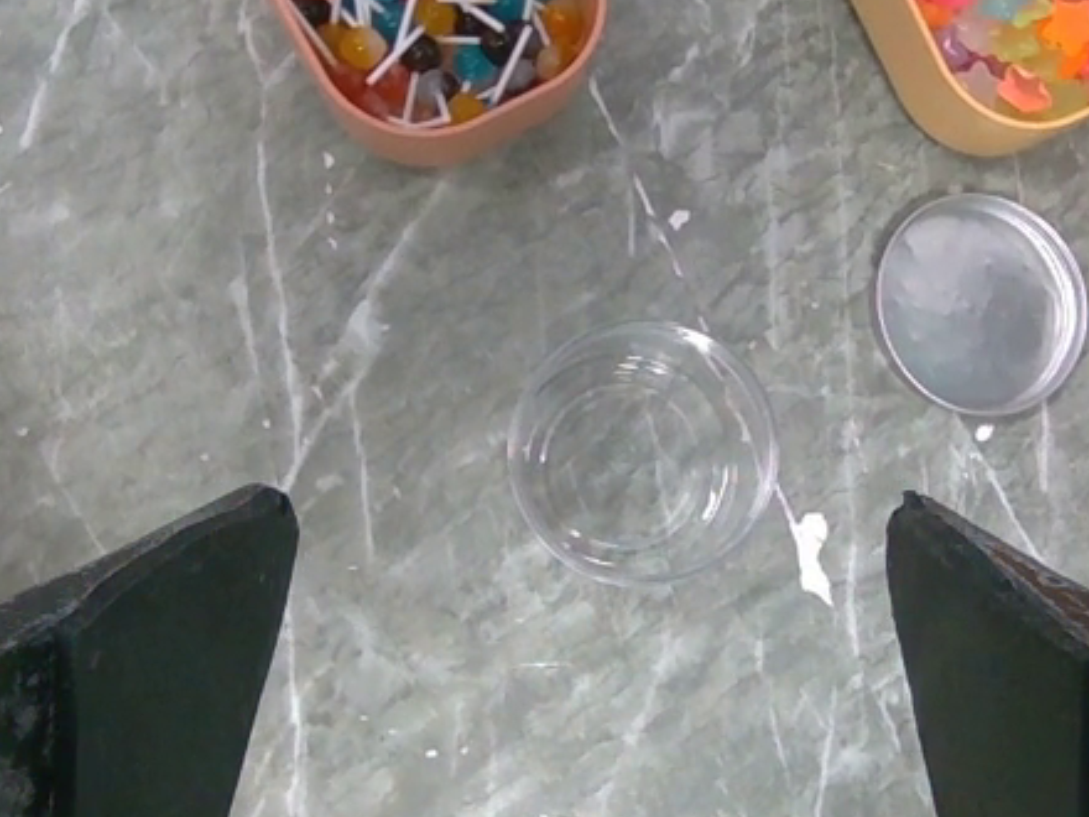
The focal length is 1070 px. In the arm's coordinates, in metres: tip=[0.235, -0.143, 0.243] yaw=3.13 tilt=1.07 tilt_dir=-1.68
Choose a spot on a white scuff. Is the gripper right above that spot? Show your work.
White scuff: pixel (810, 531)
Where the gripper would land: (493, 542)
Error right in the image ≈ 0.115 m
Error up in the image ≈ 0.006 m
Image right, in the arm's axes = (cos(yaw), sin(yaw)) = (cos(3.13), sin(3.13)) = (-1.000, 0.012)
Image up, in the arm's axes = (-sin(yaw), cos(yaw)) = (-0.012, -1.000)
Move = error right × image right + error up × image up = 0.115 × (-1.000, 0.012) + 0.006 × (-0.012, -1.000) = (-0.115, -0.005) m
Goal = tip + move = (0.235, -0.143) + (-0.115, -0.005) = (0.120, -0.148) m
Distance to move = √((-0.115)² + (-0.005)²) = 0.115 m
Lined up (within 0.02 m)? 0.115 ≥ 0.02, so no
